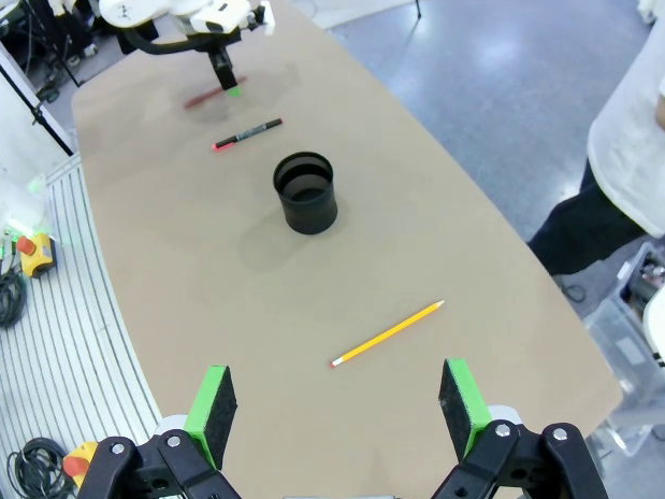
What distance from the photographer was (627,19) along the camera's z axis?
2.283 m

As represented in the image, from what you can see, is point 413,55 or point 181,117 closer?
point 181,117

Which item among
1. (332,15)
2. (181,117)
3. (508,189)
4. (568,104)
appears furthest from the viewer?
(332,15)

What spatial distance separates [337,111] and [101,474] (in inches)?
27.06

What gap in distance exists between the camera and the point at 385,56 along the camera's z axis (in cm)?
206.4

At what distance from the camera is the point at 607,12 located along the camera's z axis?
7.566ft

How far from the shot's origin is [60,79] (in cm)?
228.9

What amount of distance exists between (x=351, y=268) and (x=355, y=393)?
177 millimetres

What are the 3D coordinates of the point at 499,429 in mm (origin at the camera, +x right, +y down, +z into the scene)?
(46, 49, 92)

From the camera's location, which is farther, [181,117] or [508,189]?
[508,189]

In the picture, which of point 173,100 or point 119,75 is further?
point 119,75

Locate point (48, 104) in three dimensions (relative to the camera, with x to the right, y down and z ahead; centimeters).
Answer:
(-206.4, -107.3, 218.4)

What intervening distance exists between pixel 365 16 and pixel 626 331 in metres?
2.308

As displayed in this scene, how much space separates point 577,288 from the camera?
1.412 m

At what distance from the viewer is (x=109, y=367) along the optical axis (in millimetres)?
660

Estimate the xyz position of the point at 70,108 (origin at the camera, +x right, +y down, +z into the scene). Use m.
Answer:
(-1.773, -0.973, 2.116)

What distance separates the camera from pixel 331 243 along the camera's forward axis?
58.3 centimetres

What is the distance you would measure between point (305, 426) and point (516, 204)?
4.935 feet

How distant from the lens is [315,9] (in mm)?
2307

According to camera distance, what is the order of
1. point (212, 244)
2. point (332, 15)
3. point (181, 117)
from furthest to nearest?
1. point (332, 15)
2. point (181, 117)
3. point (212, 244)

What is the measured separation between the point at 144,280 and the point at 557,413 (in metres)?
0.660

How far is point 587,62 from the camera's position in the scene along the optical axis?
202.4cm

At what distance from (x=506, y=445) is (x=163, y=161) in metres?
0.719
